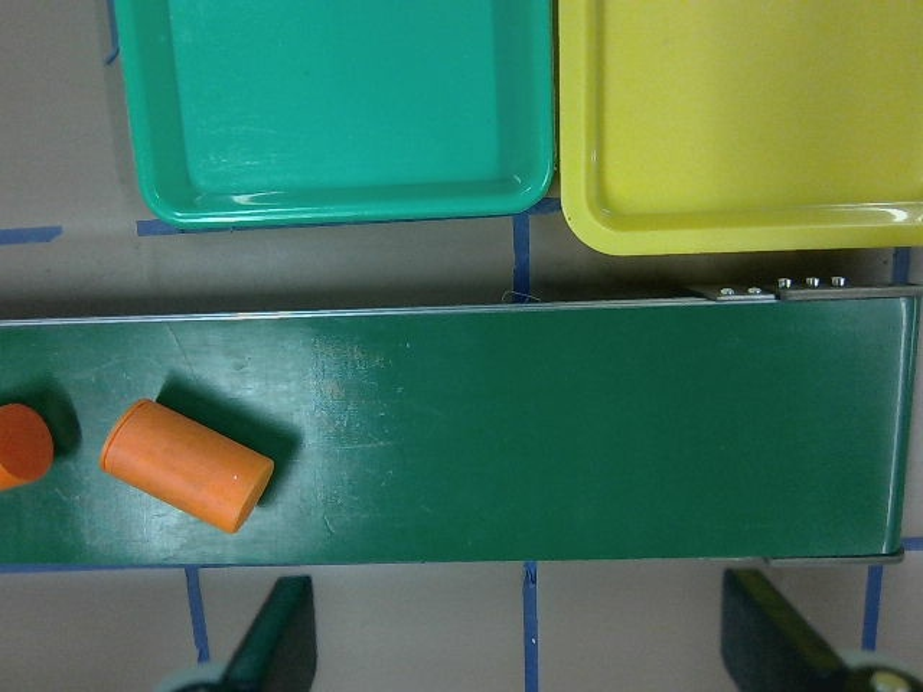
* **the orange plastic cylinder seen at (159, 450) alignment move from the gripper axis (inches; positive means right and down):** (-7.0, 0.9)
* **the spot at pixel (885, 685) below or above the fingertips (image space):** below
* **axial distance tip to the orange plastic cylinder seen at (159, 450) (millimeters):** 203
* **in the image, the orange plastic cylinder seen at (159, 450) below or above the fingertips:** above
